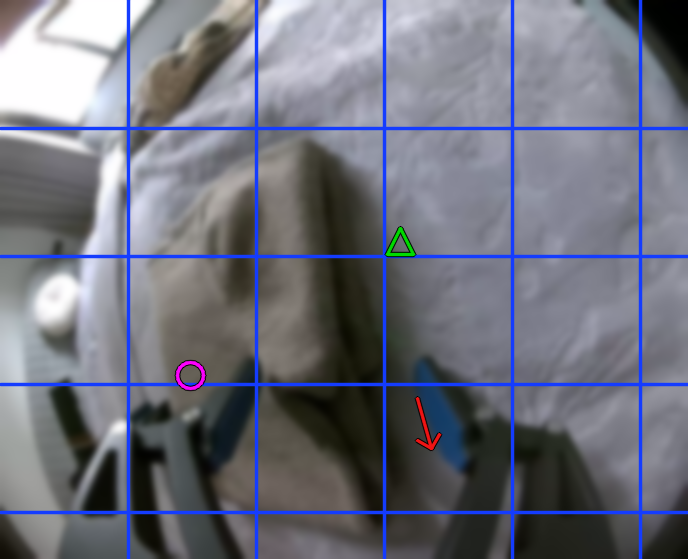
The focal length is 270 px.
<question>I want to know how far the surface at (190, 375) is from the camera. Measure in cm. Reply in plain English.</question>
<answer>Roughly 18.6 centimeters.</answer>
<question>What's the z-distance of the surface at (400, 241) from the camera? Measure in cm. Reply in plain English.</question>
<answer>About 12.9 centimeters from the camera.</answer>
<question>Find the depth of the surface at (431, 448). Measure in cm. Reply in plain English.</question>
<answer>It's 11.0 centimeters away.</answer>
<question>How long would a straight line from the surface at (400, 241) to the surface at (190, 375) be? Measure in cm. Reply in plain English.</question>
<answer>It comes to 18.8 centimeters.</answer>
